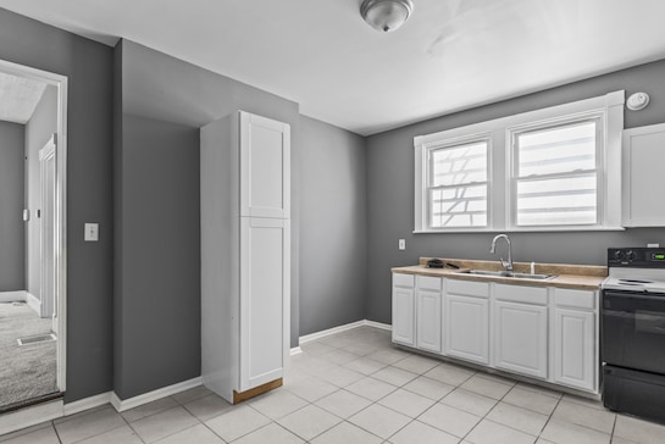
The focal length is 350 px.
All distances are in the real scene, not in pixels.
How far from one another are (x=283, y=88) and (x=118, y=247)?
2033mm

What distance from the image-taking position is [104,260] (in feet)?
8.42

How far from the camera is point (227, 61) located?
9.60ft

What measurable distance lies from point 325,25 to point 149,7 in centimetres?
110

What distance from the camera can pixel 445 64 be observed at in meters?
2.89

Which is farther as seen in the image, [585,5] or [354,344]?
[354,344]

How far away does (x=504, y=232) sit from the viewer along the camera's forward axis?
140 inches

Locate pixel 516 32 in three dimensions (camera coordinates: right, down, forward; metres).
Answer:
(1.27, -1.31, 2.43)

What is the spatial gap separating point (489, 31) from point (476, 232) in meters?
2.03

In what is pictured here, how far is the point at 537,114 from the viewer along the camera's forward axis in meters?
3.34

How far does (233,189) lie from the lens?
2544 mm

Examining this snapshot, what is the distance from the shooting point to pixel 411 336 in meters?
3.56

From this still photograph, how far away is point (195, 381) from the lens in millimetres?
2814

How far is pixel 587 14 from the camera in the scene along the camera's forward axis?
221 centimetres

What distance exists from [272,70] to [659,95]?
10.3 feet

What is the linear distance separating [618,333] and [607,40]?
2.08 metres

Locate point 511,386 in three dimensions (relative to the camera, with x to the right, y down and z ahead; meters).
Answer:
(1.49, 1.36, 2.80)

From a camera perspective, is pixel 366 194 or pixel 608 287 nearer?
pixel 608 287

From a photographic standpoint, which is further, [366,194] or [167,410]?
[366,194]

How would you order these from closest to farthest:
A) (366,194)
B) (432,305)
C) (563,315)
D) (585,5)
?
(585,5) < (563,315) < (432,305) < (366,194)

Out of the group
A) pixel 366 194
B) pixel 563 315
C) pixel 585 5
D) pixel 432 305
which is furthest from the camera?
pixel 366 194

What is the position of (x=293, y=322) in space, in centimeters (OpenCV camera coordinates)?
(-41, 108, 367)

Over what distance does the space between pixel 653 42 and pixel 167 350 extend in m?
4.27
